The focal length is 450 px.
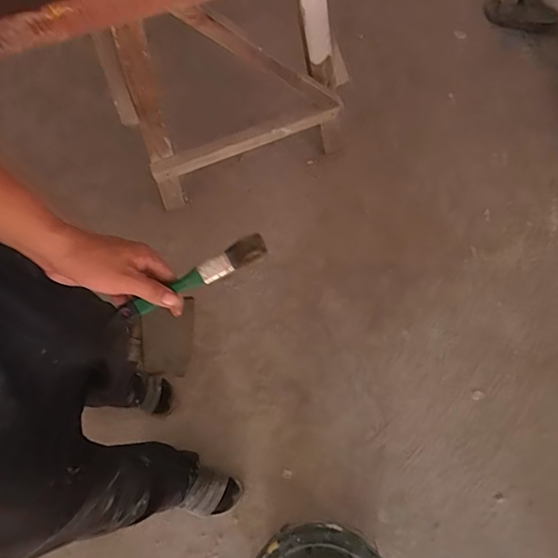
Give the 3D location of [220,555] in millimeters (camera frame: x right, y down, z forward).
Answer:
(-151, 714, 1140)

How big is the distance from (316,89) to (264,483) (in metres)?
1.065

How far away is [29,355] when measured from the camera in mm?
553

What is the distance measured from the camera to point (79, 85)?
68.37 inches

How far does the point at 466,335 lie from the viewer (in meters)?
1.313

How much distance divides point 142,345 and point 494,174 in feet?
4.591

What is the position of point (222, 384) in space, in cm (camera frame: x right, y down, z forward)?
(-16.3, 30.8, 130.2)

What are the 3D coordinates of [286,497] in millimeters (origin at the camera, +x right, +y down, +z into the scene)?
(21, 586, 1182)

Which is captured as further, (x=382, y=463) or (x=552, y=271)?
(x=552, y=271)

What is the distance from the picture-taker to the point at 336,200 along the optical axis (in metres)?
1.453

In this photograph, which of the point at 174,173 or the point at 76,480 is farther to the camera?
the point at 174,173

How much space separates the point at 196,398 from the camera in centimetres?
128.6

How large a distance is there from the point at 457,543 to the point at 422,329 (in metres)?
0.573

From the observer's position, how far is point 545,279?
1.380m

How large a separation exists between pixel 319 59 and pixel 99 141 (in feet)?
3.372

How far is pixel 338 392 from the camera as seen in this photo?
129.0cm

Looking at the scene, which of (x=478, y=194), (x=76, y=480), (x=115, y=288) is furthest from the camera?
(x=478, y=194)

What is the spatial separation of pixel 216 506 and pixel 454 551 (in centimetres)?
62.5

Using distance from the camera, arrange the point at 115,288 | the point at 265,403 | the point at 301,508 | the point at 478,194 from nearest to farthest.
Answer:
the point at 115,288, the point at 301,508, the point at 265,403, the point at 478,194

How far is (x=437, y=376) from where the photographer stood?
1276mm

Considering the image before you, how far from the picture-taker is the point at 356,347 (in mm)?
1327

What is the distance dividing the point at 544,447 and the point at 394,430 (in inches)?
15.93
